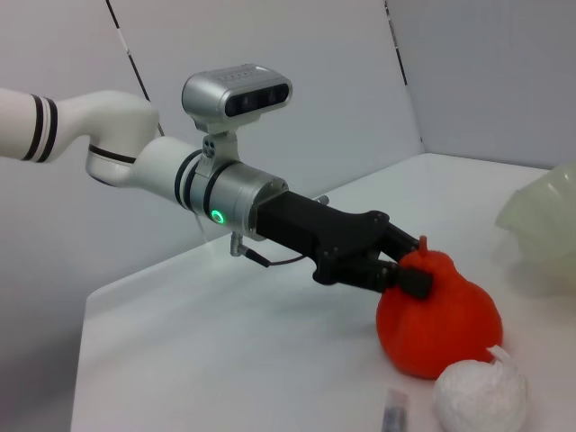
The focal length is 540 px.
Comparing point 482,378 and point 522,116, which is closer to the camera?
point 482,378

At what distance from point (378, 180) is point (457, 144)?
13.2 cm

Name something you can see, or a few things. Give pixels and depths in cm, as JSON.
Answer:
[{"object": "orange", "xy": [441, 324], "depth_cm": 36.1}]

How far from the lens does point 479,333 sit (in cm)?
35.8

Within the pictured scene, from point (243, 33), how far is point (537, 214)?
1.713 feet

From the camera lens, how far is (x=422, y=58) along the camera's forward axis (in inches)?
32.89

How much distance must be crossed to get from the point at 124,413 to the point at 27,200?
43.8cm

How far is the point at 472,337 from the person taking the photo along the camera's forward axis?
0.36m

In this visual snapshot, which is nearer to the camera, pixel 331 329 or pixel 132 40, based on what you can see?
pixel 331 329

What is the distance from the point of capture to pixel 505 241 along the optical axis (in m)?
0.54

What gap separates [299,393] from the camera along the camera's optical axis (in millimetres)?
414

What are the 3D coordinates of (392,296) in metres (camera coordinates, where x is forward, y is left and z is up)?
(0.389, -0.070, -0.056)

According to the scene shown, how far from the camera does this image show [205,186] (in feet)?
1.44

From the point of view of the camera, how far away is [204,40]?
80.6 centimetres

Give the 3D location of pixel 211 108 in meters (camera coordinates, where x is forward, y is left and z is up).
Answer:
(0.391, 0.059, 0.078)

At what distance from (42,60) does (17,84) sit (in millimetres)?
47

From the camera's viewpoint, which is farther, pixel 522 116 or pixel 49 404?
pixel 49 404

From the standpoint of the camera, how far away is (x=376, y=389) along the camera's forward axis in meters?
0.39
